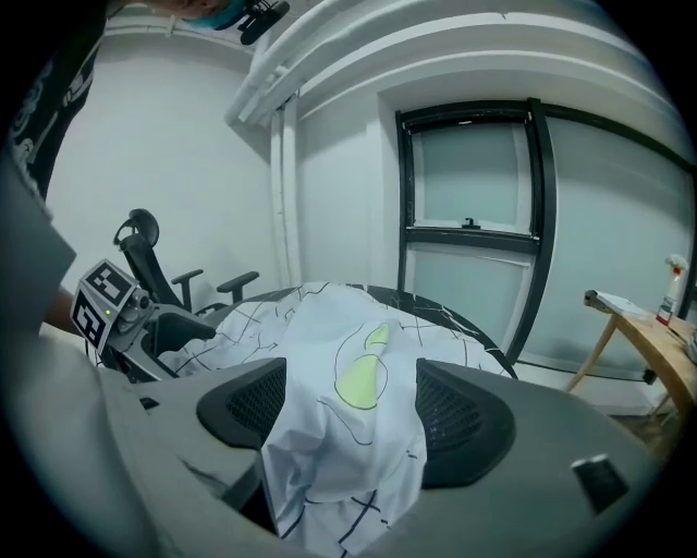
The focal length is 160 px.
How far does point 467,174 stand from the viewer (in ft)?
2.570

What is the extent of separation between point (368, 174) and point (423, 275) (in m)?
0.780

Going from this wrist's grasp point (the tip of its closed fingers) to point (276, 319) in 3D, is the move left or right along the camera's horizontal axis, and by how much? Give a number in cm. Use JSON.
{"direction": "left", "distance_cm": 13.9}

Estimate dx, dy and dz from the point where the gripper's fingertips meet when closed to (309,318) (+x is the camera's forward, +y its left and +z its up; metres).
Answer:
(0.134, 0.051, -0.008)

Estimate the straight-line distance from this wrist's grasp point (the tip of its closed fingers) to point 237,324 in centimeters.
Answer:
34.1

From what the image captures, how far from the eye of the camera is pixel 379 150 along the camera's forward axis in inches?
30.07

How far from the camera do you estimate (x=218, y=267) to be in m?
1.106

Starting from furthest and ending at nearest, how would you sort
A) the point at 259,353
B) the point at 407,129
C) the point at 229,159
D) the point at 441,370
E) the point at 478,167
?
1. the point at 229,159
2. the point at 407,129
3. the point at 478,167
4. the point at 259,353
5. the point at 441,370

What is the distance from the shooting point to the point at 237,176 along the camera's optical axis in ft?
3.525

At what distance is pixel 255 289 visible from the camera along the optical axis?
138.6cm

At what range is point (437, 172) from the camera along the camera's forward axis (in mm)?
893

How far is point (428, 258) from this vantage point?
1.092 meters

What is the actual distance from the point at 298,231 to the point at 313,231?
18.0cm

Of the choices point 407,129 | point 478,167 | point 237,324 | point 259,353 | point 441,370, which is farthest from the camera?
point 407,129

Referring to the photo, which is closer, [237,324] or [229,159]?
[237,324]

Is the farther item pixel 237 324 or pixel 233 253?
pixel 233 253

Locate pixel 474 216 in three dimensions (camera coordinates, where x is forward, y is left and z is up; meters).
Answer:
(0.844, -0.786, 0.387)

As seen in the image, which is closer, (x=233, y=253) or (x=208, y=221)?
(x=208, y=221)

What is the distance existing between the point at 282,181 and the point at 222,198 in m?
0.515

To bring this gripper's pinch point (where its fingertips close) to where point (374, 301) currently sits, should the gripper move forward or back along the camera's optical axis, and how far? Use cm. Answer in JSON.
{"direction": "forward", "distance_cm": 23.1}

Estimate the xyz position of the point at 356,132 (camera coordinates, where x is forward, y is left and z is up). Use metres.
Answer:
(0.811, -0.050, 0.894)

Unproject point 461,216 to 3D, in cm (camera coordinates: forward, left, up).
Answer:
(89.4, -72.1, 39.6)

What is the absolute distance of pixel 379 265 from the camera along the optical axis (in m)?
0.970

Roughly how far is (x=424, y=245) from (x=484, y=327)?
0.733 m

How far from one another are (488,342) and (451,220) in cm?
92.8

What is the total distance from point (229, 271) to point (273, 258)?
1.408ft

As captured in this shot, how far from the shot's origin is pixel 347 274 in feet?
3.787
